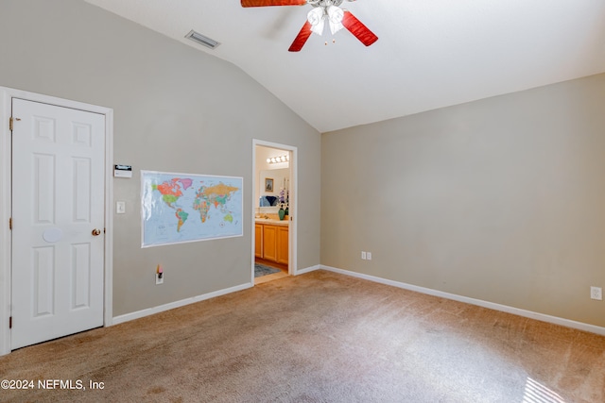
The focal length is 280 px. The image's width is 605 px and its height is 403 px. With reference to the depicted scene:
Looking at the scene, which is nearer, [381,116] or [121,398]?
[121,398]

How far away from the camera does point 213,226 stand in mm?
3592

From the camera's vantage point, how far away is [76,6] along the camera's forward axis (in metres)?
2.57

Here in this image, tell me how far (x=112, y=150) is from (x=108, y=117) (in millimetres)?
325

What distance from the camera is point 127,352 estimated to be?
2299 millimetres

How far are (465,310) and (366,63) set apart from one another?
307cm

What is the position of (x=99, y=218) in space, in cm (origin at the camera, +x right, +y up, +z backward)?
(-199, -17, -274)

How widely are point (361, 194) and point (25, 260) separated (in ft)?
13.1

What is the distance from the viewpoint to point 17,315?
2.33 meters

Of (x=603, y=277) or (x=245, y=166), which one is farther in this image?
(x=245, y=166)

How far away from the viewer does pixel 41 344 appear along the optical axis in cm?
241

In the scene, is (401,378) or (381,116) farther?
(381,116)

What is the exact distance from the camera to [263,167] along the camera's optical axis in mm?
6340

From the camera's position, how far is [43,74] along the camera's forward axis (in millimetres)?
2418

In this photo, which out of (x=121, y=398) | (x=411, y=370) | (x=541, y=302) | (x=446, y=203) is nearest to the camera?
(x=121, y=398)

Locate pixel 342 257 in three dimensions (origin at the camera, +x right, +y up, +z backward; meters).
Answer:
(0.69, -0.95, -4.77)

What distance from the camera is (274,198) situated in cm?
616

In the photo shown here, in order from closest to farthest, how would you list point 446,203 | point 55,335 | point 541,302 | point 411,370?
1. point 411,370
2. point 55,335
3. point 541,302
4. point 446,203

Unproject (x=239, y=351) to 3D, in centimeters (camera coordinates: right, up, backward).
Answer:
(-53, -126, -234)

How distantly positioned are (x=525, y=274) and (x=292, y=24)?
3.66 meters

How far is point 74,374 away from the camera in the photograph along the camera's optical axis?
2014 millimetres

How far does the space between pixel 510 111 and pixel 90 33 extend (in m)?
4.44

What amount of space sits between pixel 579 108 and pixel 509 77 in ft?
2.28
